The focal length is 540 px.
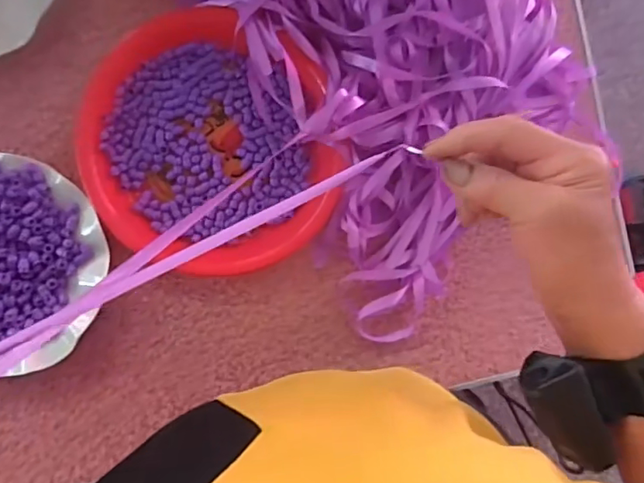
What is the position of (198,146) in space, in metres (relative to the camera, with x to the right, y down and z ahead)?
(-0.111, -0.087, 0.476)

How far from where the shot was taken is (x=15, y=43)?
0.441 metres

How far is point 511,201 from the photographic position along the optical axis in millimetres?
298

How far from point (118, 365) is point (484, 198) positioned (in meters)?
0.357

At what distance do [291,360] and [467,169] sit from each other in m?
0.273

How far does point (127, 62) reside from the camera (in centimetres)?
47.2

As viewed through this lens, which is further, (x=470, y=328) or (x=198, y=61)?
(x=470, y=328)

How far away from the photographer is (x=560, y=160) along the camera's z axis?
289 mm

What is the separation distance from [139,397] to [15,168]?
0.226 meters

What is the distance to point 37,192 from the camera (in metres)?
0.448

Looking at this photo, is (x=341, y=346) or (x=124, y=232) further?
(x=341, y=346)

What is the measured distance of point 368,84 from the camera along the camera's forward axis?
0.472 metres

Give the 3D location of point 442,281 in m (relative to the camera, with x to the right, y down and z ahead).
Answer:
(0.116, 0.037, 0.523)

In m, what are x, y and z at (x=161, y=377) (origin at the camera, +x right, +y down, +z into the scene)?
(-0.146, 0.121, 0.495)

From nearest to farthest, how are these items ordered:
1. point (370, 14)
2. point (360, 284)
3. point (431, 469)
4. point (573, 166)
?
point (431, 469)
point (573, 166)
point (370, 14)
point (360, 284)

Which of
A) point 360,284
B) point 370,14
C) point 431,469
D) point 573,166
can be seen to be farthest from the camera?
point 360,284

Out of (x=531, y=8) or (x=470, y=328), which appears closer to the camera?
(x=531, y=8)

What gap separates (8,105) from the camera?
0.464 metres

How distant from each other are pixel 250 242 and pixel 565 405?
28.7 centimetres

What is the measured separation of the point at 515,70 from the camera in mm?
466

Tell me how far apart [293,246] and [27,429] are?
11.14 inches

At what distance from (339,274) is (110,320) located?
0.698ft

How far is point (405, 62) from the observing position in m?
0.459
